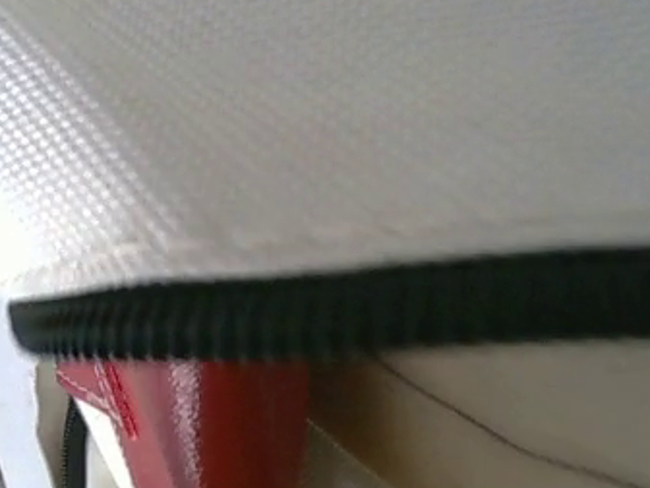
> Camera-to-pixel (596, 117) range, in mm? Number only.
58
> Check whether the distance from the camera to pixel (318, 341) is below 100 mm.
yes
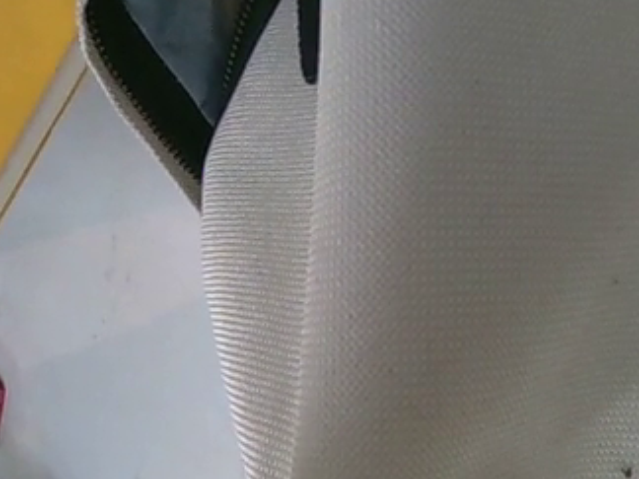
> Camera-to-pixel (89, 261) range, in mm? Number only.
350
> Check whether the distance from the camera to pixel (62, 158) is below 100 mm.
no
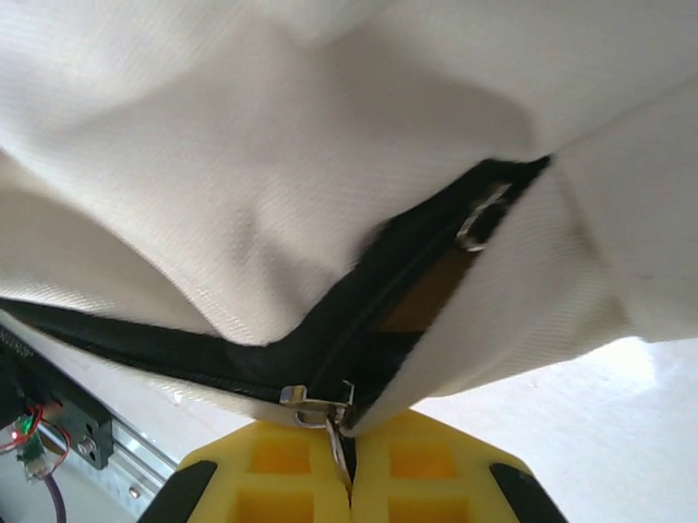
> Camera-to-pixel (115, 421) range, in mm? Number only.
295
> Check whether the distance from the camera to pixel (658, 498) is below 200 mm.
yes
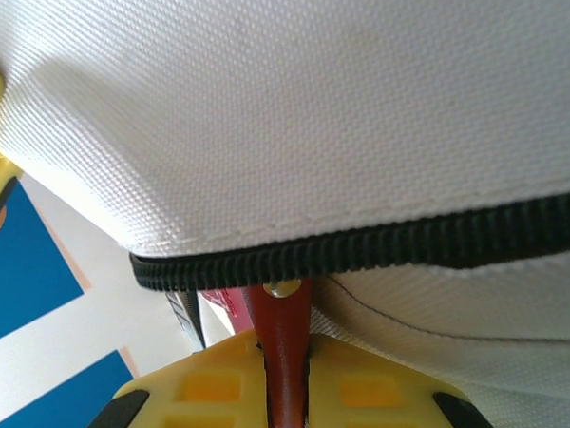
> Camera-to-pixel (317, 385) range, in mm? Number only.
66
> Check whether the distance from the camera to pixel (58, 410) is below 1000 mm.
yes
